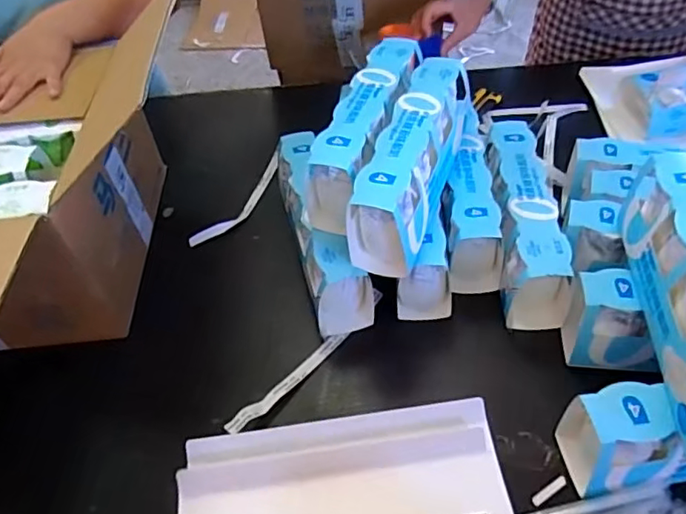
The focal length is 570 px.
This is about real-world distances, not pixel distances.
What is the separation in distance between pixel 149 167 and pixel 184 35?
2114mm

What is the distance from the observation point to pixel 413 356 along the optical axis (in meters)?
0.649

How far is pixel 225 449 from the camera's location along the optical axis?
0.503 meters

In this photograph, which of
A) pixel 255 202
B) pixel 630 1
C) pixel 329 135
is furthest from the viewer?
pixel 630 1

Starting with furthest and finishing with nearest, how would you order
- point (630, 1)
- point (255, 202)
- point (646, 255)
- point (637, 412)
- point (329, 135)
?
point (630, 1) → point (255, 202) → point (329, 135) → point (646, 255) → point (637, 412)

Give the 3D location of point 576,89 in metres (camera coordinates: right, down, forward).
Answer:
(0.392, -0.280, 0.951)

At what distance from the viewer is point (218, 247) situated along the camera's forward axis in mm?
776

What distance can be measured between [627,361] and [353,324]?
0.292 metres

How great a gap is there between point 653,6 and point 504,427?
79.3 cm

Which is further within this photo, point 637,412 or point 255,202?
point 255,202

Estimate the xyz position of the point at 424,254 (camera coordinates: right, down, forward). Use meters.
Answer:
(0.088, -0.003, 0.612)

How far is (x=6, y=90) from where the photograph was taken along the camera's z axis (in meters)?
0.655

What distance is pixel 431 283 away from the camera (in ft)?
2.069

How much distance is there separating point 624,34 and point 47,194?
37.92 inches

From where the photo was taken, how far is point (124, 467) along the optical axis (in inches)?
22.64

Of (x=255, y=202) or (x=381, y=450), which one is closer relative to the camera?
(x=381, y=450)

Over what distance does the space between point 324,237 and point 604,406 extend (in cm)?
32.4

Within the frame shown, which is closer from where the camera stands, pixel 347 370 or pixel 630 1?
pixel 347 370

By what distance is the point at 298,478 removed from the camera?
49.1 centimetres

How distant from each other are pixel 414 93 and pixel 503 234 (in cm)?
18.8

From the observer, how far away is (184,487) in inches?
19.06

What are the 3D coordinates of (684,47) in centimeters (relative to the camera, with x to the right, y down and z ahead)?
(61.2, -37.4, 101.5)

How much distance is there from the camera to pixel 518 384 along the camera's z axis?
61.3cm
